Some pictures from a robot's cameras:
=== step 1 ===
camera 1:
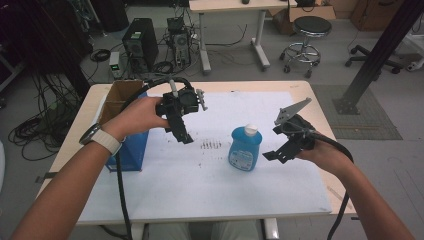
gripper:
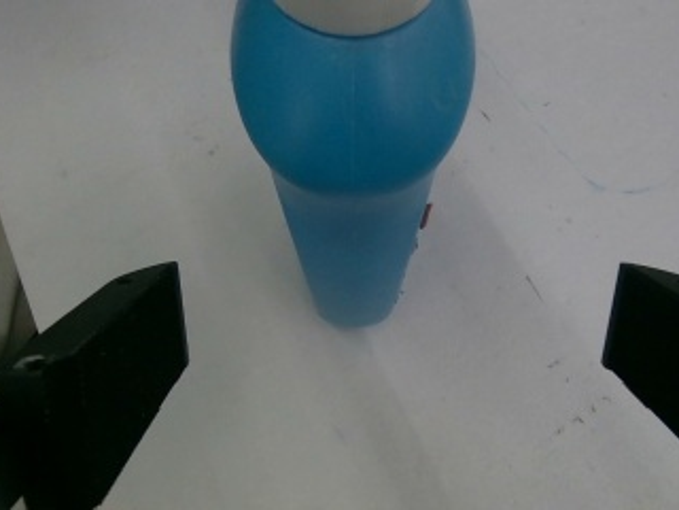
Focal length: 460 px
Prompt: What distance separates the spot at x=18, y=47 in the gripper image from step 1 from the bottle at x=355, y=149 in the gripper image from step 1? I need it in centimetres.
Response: 31.5 cm

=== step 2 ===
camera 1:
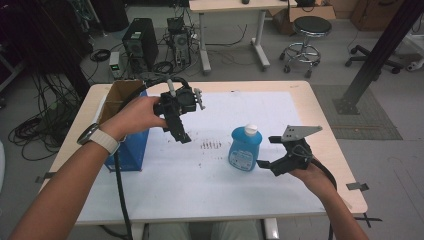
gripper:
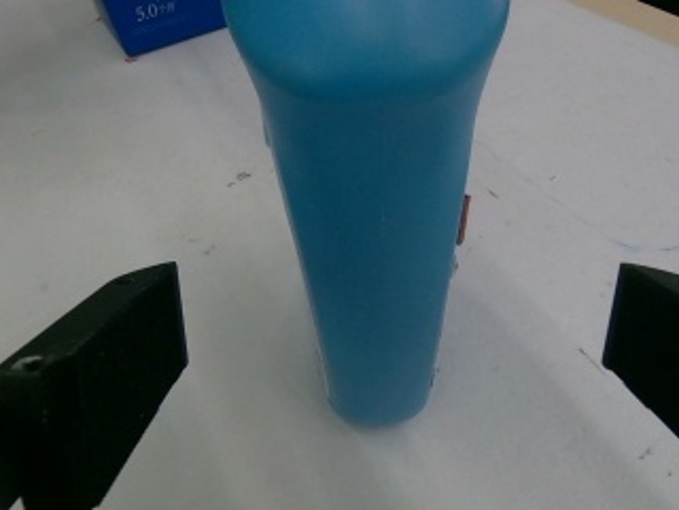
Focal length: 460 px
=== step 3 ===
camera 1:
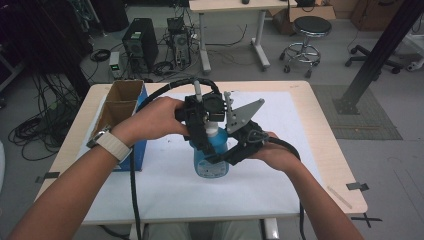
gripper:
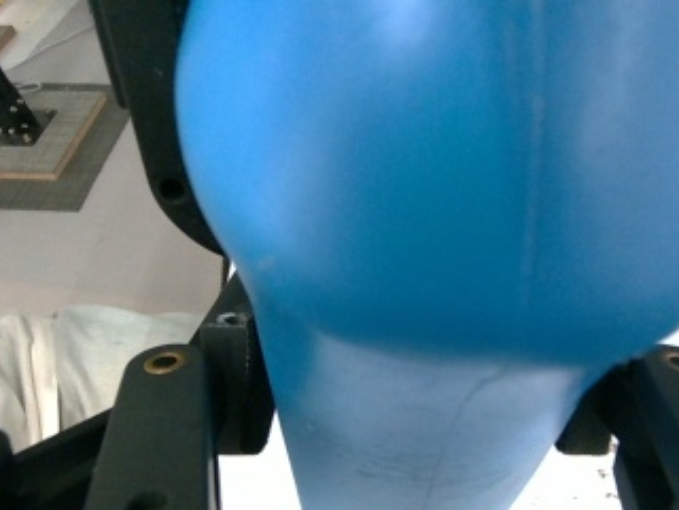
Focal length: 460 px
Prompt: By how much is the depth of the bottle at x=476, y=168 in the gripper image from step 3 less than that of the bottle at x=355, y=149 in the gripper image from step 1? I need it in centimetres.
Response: 4.8 cm

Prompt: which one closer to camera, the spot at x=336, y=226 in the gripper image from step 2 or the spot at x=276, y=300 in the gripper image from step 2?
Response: The spot at x=336, y=226 in the gripper image from step 2

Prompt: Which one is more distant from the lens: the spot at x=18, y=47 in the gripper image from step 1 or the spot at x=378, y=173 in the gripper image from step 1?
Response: The spot at x=18, y=47 in the gripper image from step 1

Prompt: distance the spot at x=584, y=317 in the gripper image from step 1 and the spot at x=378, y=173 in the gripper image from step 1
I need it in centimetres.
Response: 19.3 cm

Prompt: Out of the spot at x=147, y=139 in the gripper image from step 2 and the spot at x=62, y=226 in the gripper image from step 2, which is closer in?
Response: The spot at x=62, y=226 in the gripper image from step 2

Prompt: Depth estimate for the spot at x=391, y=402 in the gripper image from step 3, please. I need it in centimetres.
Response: 5.7 cm

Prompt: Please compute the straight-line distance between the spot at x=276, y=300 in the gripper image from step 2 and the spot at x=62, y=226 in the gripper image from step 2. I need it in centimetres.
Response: 14.1 cm

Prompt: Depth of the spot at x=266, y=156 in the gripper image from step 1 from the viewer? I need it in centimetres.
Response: 9.4 cm

